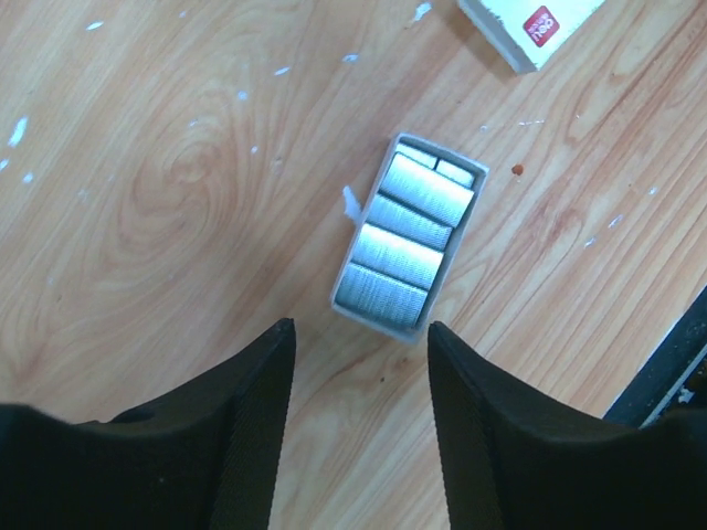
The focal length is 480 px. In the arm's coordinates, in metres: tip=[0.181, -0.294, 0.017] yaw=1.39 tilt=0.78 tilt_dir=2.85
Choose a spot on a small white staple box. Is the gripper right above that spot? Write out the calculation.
Small white staple box: pixel (527, 27)
Going straight down, the gripper lands at: (359, 329)
Gap right in the image ≈ 0.046 m
Gap up in the image ≈ 0.089 m
Image right, in the arm's axes = (cos(yaw), sin(yaw)) = (cos(1.39), sin(1.39)) = (0.180, 0.984)
Image up, in the arm's axes = (-sin(yaw), cos(yaw)) = (-0.984, 0.180)
Move = gap right × image right + gap up × image up = 0.046 × (0.180, 0.984) + 0.089 × (-0.984, 0.180) = (-0.079, 0.061) m
New position = tip + move = (0.181, -0.294) + (-0.079, 0.061) = (0.102, -0.233) m
Length of the move = √((-0.079)² + 0.061²) = 0.100 m
Lined up (within 0.02 m)? 0.100 ≥ 0.02, so no
